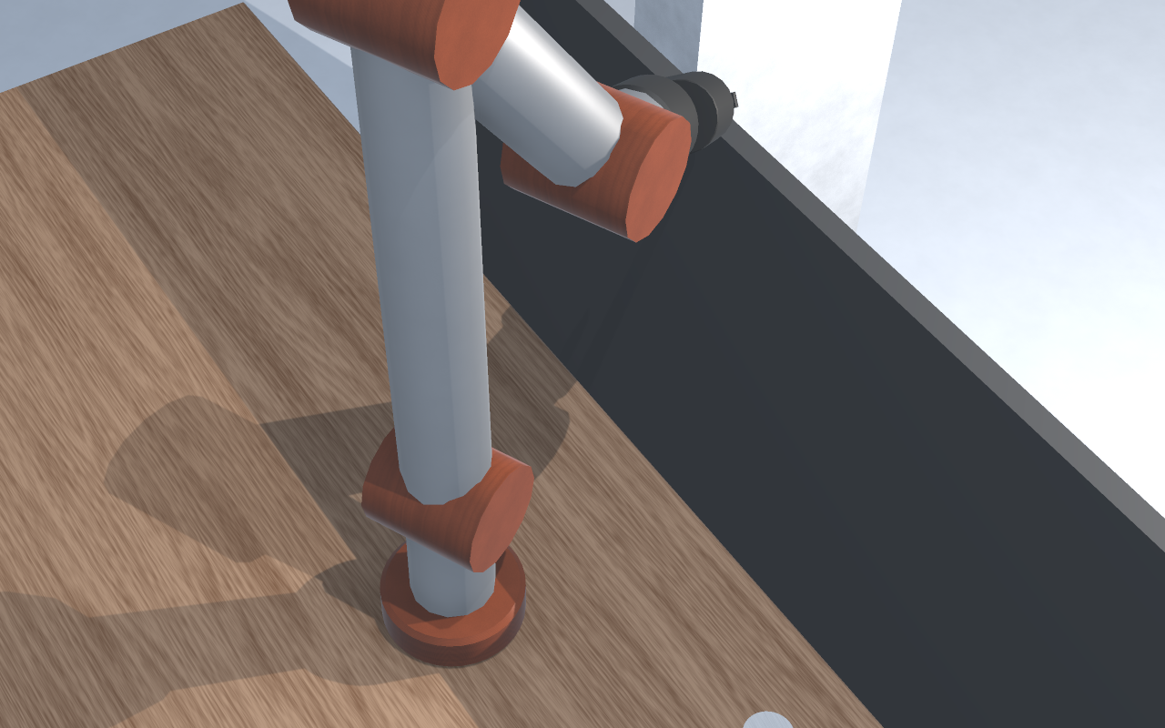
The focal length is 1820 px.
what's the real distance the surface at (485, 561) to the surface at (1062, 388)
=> approximately 1.59 metres
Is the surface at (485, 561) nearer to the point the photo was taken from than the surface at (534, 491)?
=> yes
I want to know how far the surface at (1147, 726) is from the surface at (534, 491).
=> approximately 0.49 metres
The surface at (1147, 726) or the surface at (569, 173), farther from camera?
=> the surface at (1147, 726)
